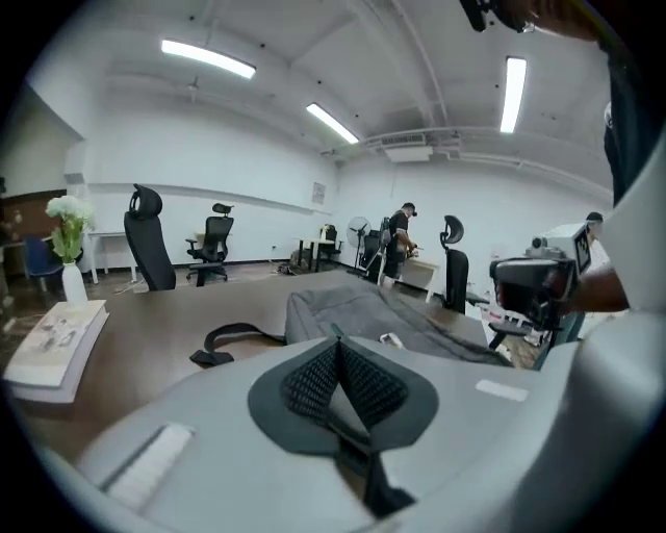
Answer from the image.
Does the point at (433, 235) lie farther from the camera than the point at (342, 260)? No.
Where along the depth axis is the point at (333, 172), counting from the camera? 13.7 feet.
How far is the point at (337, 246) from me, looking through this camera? 14.5 feet.
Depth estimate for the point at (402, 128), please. 8.6 feet.
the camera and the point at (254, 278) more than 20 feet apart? No.
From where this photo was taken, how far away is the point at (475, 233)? 8.2 feet.
